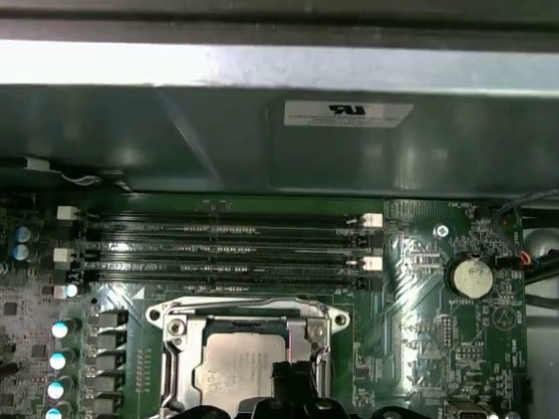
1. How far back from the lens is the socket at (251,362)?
7.4 inches
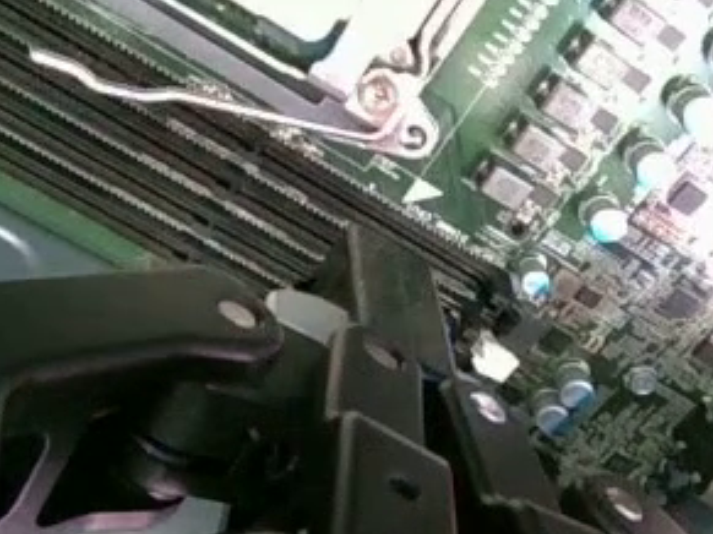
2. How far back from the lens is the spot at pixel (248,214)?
8.6 inches
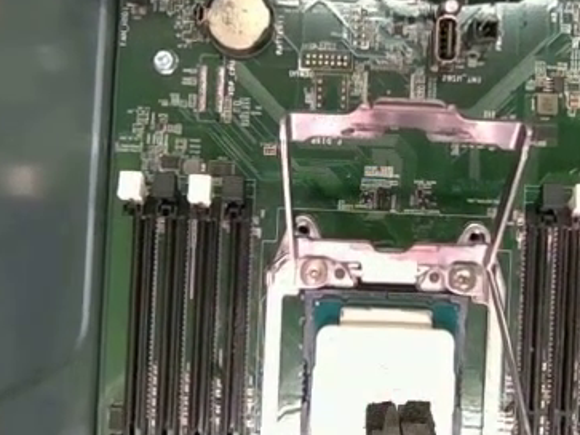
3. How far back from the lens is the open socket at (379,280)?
7.9 inches
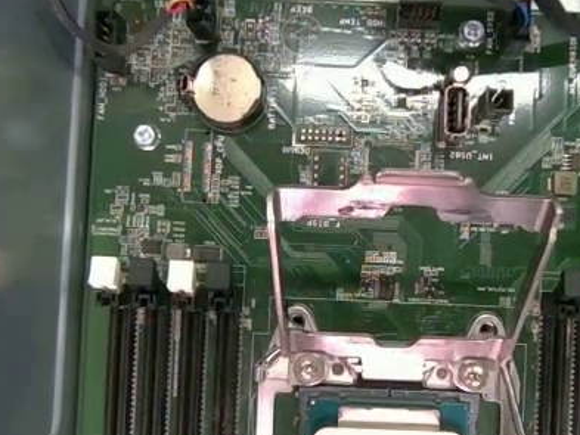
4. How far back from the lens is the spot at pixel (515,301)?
6.5 inches
